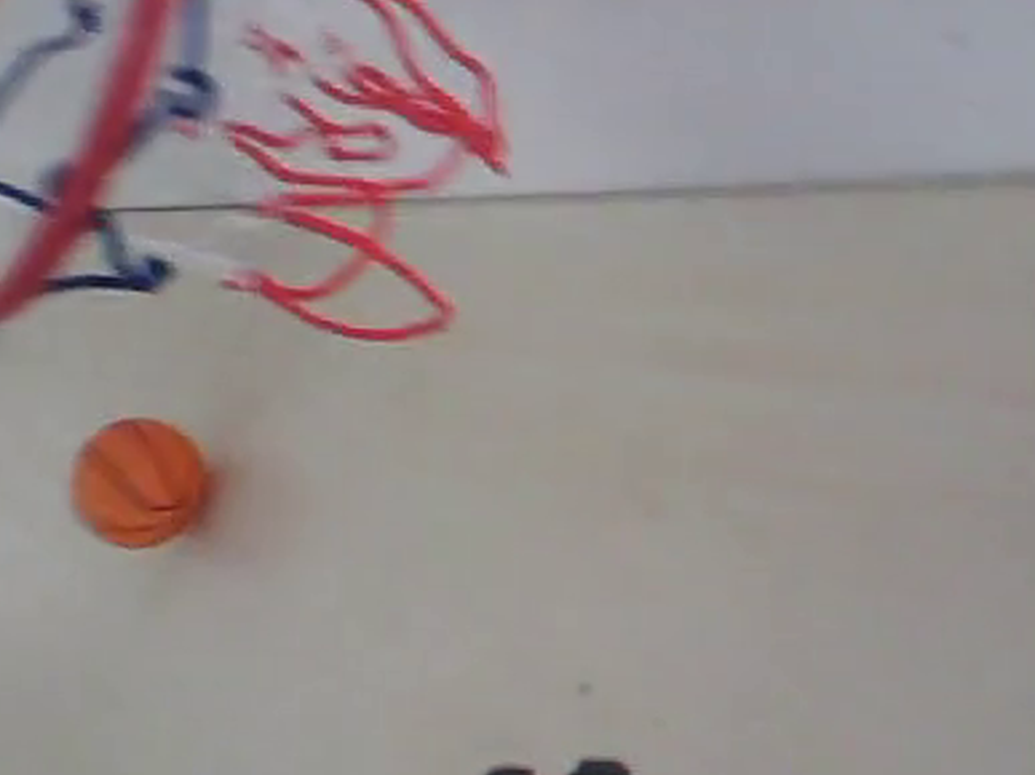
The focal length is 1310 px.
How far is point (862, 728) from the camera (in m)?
0.319
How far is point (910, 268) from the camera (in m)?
0.353
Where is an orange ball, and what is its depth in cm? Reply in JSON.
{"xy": [137, 485], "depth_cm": 60.6}
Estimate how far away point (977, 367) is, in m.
0.327
